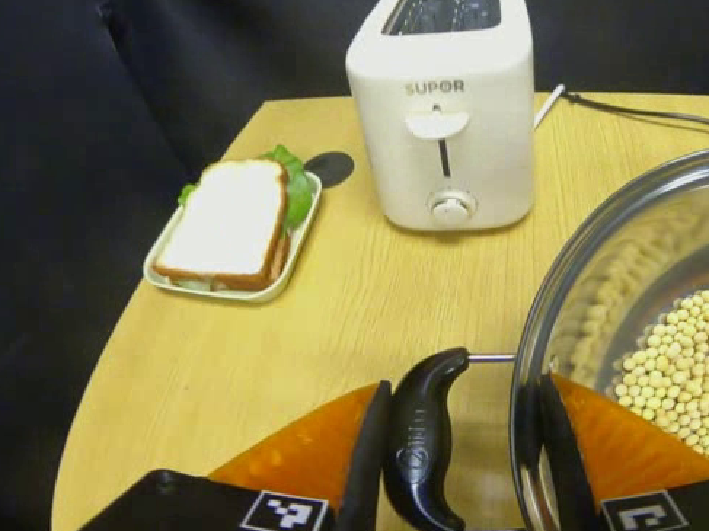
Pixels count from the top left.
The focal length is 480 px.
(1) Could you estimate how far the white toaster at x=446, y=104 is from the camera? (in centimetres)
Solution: 24.7 cm.
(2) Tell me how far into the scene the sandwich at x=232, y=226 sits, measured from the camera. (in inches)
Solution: 14.0 in.
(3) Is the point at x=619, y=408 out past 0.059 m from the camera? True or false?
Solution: True.
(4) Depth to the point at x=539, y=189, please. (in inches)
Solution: 14.1 in.
